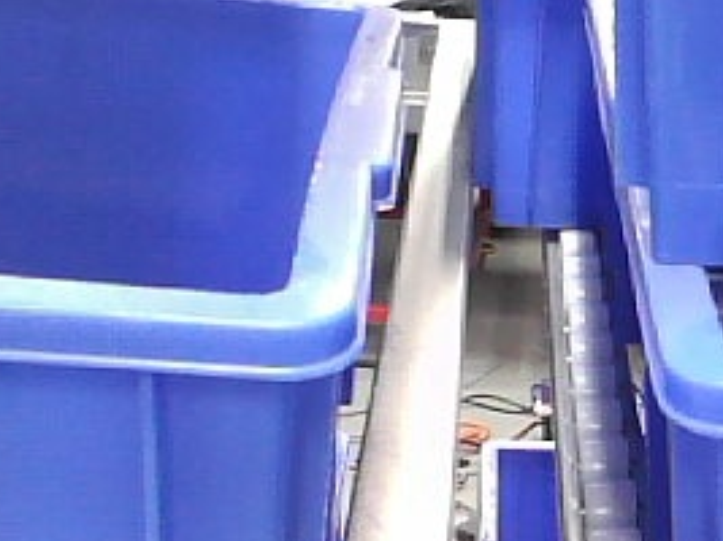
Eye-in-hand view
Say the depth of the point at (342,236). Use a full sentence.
The point at (342,236) appears at a camera distance of 35.9 centimetres.
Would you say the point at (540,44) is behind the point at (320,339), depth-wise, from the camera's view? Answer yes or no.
Yes.
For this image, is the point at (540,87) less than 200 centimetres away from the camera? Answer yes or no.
Yes.
